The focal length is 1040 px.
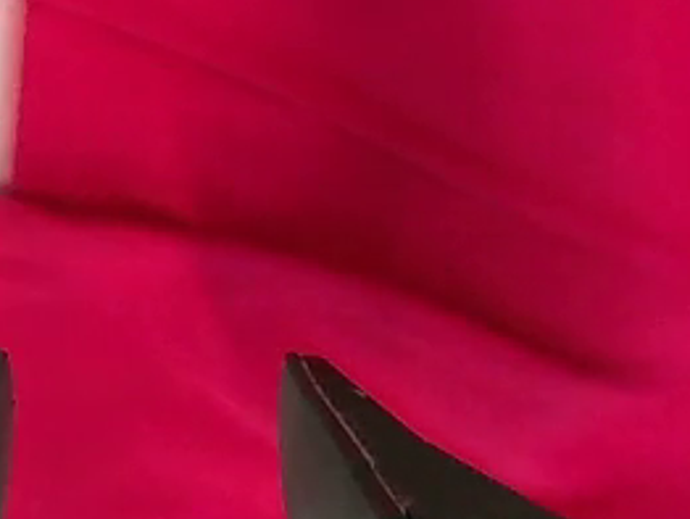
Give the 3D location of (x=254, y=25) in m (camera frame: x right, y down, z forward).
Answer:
(-0.016, -0.042, 0.185)

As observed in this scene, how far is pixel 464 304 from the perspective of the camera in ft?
0.720

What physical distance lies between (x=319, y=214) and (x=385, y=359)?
3.8 cm

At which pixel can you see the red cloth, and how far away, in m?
(443, 75), 0.188 m

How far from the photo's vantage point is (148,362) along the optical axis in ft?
0.751

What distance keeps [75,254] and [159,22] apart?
0.054 m

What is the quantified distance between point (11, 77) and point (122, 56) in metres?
0.024

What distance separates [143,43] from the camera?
7.47 inches

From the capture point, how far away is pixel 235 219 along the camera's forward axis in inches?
8.20

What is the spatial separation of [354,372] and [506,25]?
3.26 inches

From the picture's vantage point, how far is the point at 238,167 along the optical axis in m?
0.201

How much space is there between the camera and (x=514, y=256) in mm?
212

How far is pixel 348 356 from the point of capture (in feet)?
0.742

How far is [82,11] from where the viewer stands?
18.5 centimetres

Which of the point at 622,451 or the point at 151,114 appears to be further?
the point at 622,451

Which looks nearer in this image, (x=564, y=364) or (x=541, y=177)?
(x=541, y=177)

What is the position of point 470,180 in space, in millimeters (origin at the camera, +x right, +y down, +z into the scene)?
(22, -15, 201)

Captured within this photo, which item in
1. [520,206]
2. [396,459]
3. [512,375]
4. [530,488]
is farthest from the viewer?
[530,488]
